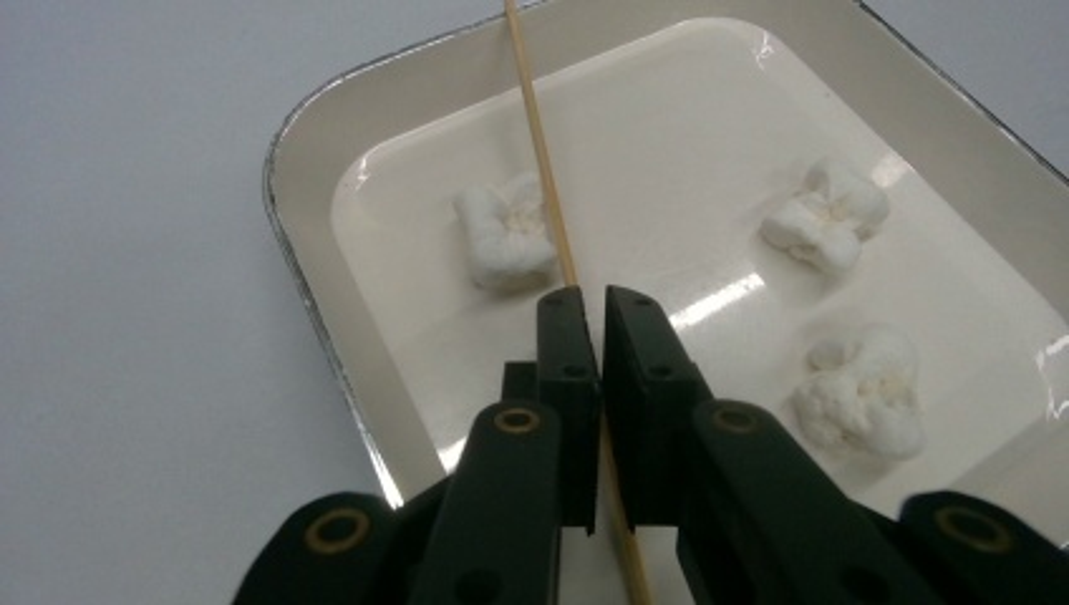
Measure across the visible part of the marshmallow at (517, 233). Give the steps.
True span ≈ 1.7 cm
Edge pixels: (467, 245), (546, 227)
Span in the image = sqrt((546 - 467)^2 + (245 - 227)^2) = 81 px
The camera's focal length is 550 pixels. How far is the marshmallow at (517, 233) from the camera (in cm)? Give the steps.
Distance = focal length * true span / span in the image = 550 * 1.7 / 81 = 11.5 cm
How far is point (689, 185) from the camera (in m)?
0.134
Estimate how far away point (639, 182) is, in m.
0.134
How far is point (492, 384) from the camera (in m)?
0.113
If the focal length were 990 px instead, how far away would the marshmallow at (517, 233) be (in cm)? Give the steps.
Distance = focal length * true span / span in the image = 990 * 1.7 / 81 = 20.8 cm
